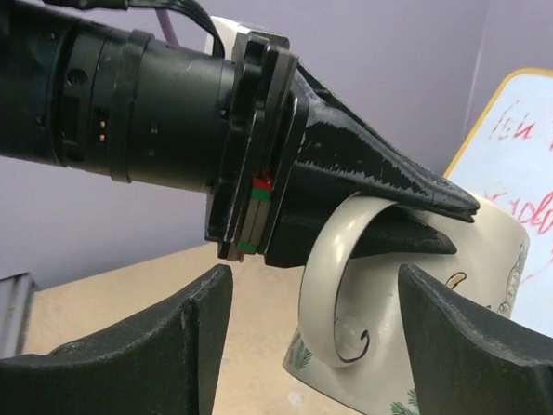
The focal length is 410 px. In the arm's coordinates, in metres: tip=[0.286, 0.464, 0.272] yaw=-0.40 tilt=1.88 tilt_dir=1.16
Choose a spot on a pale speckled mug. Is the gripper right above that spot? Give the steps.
Pale speckled mug: at (348, 358)
Going straight down, the gripper lands at: (314, 271)
Gap right in the image ~ 0.012 m
Gap up in the image ~ -0.015 m
Image right, in the arm's axes = (cos(yaw), sin(yaw)) = (cos(-0.40), sin(-0.40)) = (0.921, -0.389)
Image up, in the arm's axes = (-sin(yaw), cos(yaw)) = (0.389, 0.921)
Move = gap right * image right + gap up * image up = 0.012 * (0.921, -0.389) + (-0.015) * (0.389, 0.921) = (0.005, -0.018) m
Goal = tip + move = (0.286, 0.464) + (0.005, -0.018) = (0.291, 0.446) m
Length of the move = sqrt(0.005**2 + (-0.018)**2) = 0.019 m
Lined up (within 0.02 m)? 0.019 < 0.02, so yes
